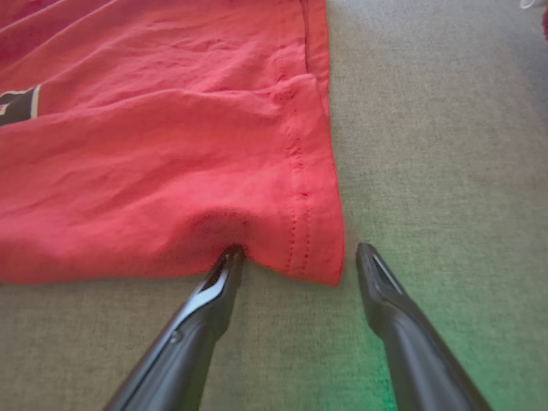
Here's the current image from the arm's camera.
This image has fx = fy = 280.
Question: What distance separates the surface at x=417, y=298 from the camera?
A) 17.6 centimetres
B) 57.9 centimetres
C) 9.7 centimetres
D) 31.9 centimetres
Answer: C

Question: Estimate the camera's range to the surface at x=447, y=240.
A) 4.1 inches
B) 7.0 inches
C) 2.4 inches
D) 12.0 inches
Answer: A

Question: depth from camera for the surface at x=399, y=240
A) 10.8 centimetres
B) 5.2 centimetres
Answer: A

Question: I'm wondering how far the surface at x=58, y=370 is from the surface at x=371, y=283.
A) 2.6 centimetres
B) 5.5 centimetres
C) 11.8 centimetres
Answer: C

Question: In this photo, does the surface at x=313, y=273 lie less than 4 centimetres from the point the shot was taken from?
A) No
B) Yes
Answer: A

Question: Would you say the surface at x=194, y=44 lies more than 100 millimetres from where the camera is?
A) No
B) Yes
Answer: B

